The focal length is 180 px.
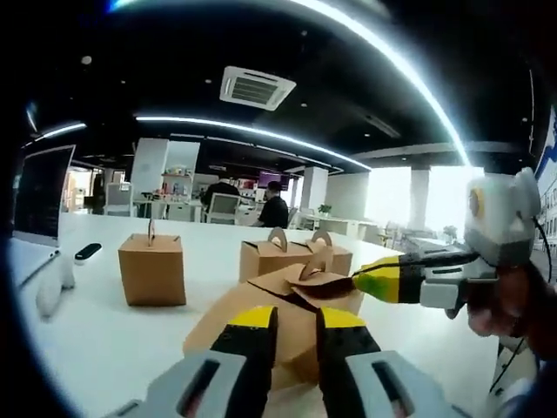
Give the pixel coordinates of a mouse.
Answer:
[50,294]

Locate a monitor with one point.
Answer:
(38, 196)

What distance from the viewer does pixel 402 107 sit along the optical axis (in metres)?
2.048

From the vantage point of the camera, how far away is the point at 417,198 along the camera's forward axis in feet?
12.392

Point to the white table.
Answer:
[105,340]

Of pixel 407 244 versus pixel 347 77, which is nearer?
pixel 347 77

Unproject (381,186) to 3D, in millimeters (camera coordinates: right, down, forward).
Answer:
(2511, -1039, 4628)

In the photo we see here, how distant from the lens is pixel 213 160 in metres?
5.215

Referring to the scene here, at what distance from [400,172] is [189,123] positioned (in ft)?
17.819

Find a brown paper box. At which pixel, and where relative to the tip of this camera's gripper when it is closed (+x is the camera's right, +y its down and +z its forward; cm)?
(296,348), offset (0.5, 2.6, -3.0)

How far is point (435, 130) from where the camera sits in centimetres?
226.6

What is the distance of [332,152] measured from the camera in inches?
171.72

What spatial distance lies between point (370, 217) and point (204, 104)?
482.6 centimetres

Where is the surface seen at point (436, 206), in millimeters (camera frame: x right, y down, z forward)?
(3436, -410, 3357)

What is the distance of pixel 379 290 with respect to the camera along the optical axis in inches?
5.30

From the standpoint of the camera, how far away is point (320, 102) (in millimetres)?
2464

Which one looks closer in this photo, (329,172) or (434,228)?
(434,228)

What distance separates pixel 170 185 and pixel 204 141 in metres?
1.956

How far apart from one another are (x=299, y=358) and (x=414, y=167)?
5.117 metres

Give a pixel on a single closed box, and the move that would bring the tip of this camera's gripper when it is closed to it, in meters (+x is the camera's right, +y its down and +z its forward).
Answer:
[152, 272], offset (-0.178, 0.012, 0.059)

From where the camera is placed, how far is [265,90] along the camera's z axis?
77.81 inches

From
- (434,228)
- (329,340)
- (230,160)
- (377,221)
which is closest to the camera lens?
(329,340)

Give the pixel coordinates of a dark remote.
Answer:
(87, 253)
